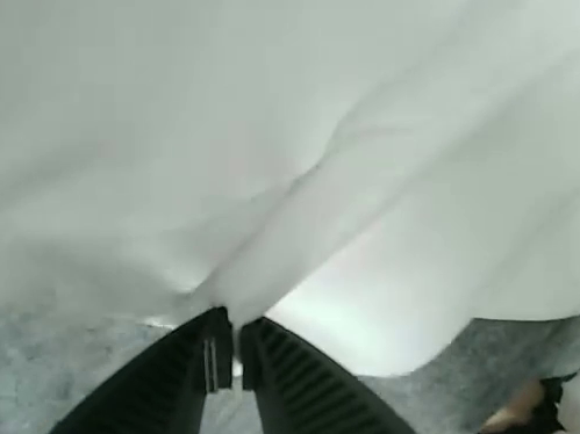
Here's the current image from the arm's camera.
depth of the surface at (575, 183)
[a] 9.0 cm
[b] 15.0 cm
[c] 5.5 cm
[d] 24.8 cm
=> [b] 15.0 cm
Is the surface at (427, 410) further away from the camera than the surface at (86, 254)?
[a] Yes
[b] No
=> [a] Yes
Which is farther out, the surface at (560, 427) or the surface at (205, 412)?
[a] the surface at (205, 412)
[b] the surface at (560, 427)
=> [b] the surface at (560, 427)
How far from the camera would you say the surface at (242, 58) is?
[a] 7.0 cm
[b] 10.0 cm
=> [b] 10.0 cm
how far apart the surface at (464, 240) and the surface at (86, 254)
[a] 10.0 cm
[b] 16.8 cm
=> [a] 10.0 cm
How far is the surface at (464, 240) from where the picture was taken?
[a] 14.9 cm
[b] 32.2 cm
=> [a] 14.9 cm
